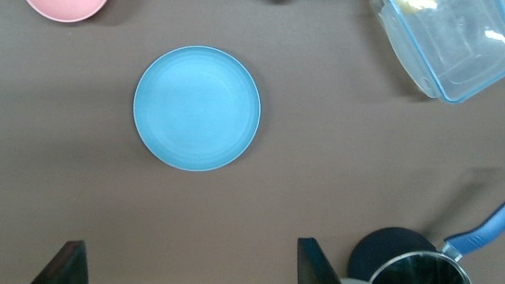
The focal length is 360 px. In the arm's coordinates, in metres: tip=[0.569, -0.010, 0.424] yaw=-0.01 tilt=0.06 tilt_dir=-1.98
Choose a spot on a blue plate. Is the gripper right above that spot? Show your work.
Blue plate: pixel (197, 98)
Going straight down, the gripper lands at: (213, 106)
Offset right in the image: about -0.025 m
Offset up in the image: about 0.013 m
Image right, in the arm's axes = (cos(yaw), sin(yaw)) = (cos(-0.01), sin(-0.01)) = (1.000, -0.010)
Image up, in the arm's axes = (-sin(yaw), cos(yaw)) = (0.010, 1.000)
Move = offset right * image right + offset up * image up = -0.025 * (1.000, -0.010) + 0.013 * (0.010, 1.000) = (-0.025, 0.013) m
New position = tip + move = (0.569, -0.010) + (-0.025, 0.013) = (0.544, 0.003) m
Distance to move = sqrt((-0.025)^2 + 0.013^2) = 0.028 m
Lined up (within 0.02 m)? 0.028 >= 0.02, so no
